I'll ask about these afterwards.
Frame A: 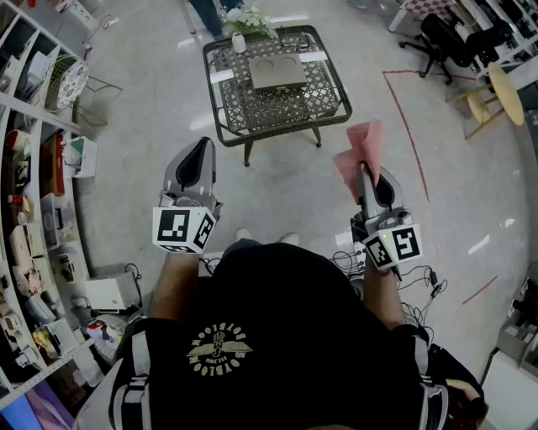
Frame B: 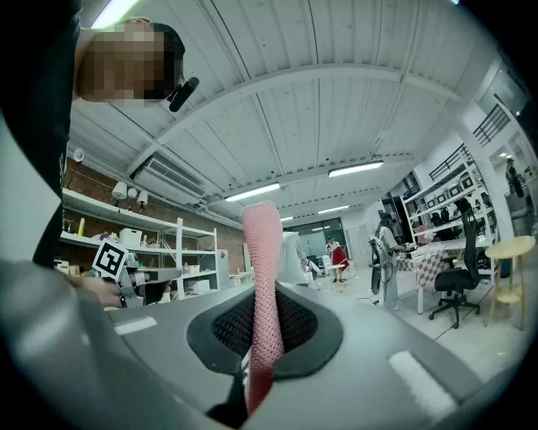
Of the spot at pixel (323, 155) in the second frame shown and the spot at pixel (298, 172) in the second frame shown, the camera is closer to the spot at pixel (323, 155) in the second frame shown.
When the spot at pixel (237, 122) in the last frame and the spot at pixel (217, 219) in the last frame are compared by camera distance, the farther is the spot at pixel (217, 219) in the last frame.
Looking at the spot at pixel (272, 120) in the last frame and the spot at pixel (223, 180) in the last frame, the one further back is the spot at pixel (223, 180) in the last frame.
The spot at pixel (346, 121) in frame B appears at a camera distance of 4.8 ft.
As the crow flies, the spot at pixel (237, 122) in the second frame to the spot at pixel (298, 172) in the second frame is 5.4 ft.
